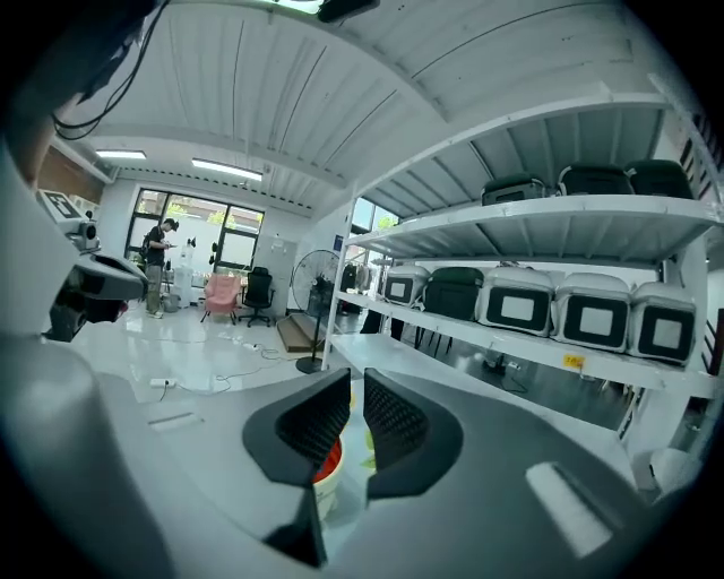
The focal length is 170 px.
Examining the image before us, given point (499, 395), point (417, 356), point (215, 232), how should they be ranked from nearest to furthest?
point (499, 395) < point (417, 356) < point (215, 232)

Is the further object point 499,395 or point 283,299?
point 283,299

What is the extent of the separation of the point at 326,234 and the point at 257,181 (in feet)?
7.142

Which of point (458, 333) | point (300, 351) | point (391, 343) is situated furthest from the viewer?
point (300, 351)

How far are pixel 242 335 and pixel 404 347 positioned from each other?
249.0 cm

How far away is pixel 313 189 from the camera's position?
3.164 meters

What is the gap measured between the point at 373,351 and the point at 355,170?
8.526 ft

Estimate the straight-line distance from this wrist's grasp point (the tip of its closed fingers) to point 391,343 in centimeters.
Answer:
143.5

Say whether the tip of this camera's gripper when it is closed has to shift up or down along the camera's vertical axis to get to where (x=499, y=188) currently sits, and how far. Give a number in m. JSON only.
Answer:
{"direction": "up", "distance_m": 0.464}

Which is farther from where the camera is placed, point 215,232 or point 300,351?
point 215,232

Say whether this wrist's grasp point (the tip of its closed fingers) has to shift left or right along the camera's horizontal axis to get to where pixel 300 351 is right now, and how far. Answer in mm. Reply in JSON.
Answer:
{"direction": "left", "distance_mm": 879}

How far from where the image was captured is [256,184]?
10.027ft

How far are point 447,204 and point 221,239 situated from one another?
182.47 inches

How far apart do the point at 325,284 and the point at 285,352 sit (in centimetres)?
118.9

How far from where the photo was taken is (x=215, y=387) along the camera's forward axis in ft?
3.696

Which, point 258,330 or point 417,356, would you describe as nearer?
point 417,356

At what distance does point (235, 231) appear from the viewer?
3.526 meters

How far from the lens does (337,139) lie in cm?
176.9

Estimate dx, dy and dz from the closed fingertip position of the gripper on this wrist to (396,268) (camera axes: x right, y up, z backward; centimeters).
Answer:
(23.5, 15.6, -94.8)

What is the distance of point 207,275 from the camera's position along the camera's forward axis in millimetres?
3193

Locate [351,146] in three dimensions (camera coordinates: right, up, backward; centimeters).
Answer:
(-12.1, 182.6, -187.1)

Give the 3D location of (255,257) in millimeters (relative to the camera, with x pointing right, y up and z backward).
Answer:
(-2348, 614, -3407)

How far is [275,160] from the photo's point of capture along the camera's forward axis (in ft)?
6.643

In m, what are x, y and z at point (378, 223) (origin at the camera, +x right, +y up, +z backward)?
(0.626, 2.150, -5.710)

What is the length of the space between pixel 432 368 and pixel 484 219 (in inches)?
37.37

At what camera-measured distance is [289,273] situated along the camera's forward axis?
3836 millimetres

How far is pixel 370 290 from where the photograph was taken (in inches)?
217.06
